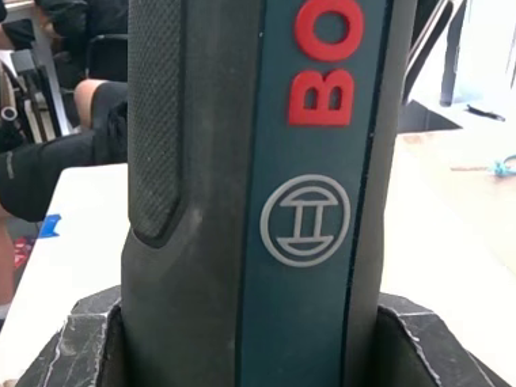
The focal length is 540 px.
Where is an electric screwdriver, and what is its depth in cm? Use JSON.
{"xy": [270, 26], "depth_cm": 5.8}
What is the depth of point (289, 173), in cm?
6.2
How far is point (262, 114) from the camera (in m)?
0.060
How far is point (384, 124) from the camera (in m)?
0.064
